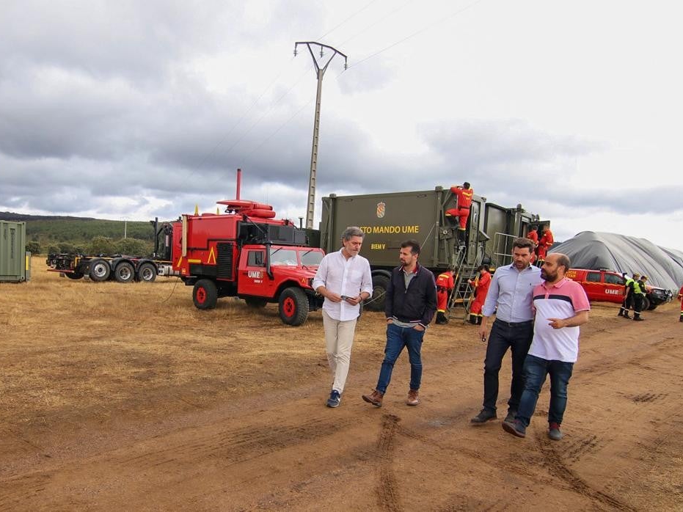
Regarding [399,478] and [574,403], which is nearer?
[399,478]

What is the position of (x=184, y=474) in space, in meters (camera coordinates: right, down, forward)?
(-1.05, 1.45, 3.42)

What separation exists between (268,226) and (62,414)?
768cm

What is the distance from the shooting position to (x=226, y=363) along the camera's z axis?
6.84 meters

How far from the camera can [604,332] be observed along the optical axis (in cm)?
1260

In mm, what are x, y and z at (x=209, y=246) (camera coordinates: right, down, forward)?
(-3256, -241, 12666)

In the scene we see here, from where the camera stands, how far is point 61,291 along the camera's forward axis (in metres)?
16.4

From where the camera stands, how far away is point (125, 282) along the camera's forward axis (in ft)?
73.5

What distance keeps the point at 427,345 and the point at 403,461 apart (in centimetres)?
552

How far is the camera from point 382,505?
3.15 m

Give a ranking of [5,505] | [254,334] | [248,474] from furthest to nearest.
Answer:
[254,334] > [248,474] > [5,505]

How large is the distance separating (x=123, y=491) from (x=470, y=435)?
2.80 meters

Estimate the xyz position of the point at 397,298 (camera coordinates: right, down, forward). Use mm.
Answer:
(543, 410, 5067)

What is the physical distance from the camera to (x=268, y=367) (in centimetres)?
673

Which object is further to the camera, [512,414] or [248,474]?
[512,414]

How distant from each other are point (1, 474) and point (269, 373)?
3.35m

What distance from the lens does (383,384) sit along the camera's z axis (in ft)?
16.7

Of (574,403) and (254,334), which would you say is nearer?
(574,403)

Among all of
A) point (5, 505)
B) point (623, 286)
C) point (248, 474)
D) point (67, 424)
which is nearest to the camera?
point (5, 505)

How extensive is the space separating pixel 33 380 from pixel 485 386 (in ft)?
15.6

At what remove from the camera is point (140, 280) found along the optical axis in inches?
915

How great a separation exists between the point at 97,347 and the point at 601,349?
28.8 ft

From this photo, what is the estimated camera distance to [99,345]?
7.68 metres
